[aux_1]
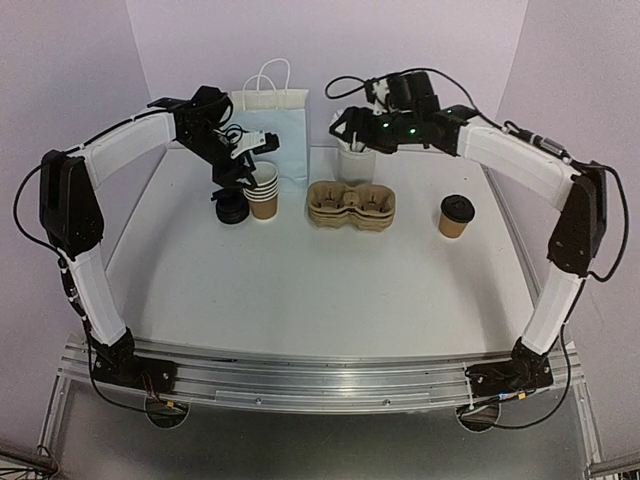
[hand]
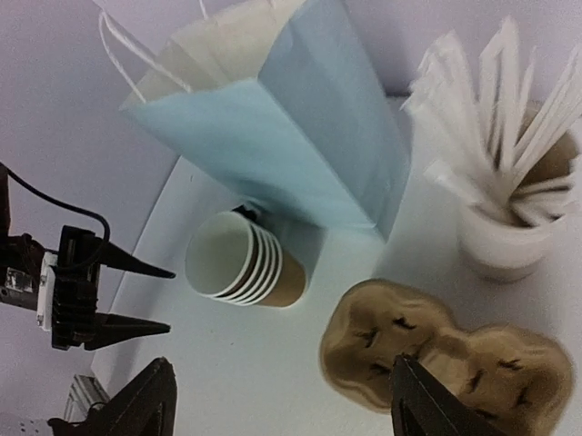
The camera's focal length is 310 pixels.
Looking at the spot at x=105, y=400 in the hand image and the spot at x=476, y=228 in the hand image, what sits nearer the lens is the spot at x=476, y=228 in the hand image.
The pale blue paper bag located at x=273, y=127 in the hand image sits 20.4 cm from the camera.
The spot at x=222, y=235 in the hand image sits 32.7 cm from the camera.
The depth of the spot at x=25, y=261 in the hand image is 19.8 cm.
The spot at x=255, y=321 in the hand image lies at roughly 41.3 cm from the camera.
